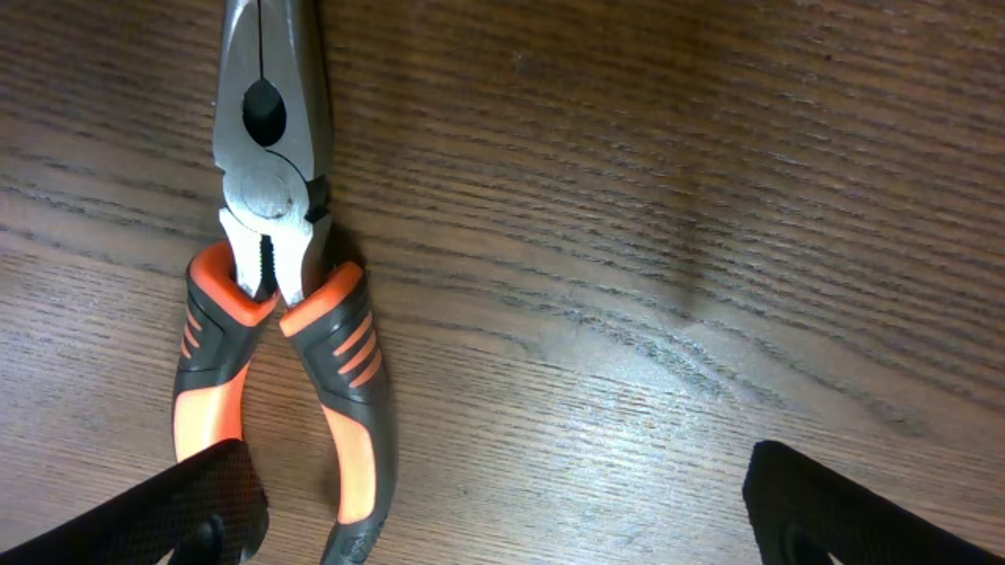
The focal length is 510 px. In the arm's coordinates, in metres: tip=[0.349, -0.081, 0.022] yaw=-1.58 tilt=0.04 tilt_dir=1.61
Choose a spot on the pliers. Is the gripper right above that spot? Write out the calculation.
Pliers: at (274, 124)
Spot straight below the gripper: (502, 368)
Offset right in the picture ≈ -0.041 m
Offset up in the picture ≈ 0.059 m
Picture right, in the arm's axes = (cos(yaw), sin(yaw)) = (cos(-1.58), sin(-1.58)) = (-0.009, -1.000)
Picture up, in the arm's axes = (-sin(yaw), cos(yaw)) = (1.000, -0.009)
Move = offset right × picture right + offset up × picture up = -0.041 × (-0.009, -1.000) + 0.059 × (1.000, -0.009) = (0.059, 0.040) m
Goal = tip + move = (0.349, -0.081) + (0.059, 0.040) = (0.408, -0.041) m
Length of the move = √(0.059² + 0.040²) = 0.071 m
Lined up (within 0.02 m)? 0.071 ≥ 0.02, so no
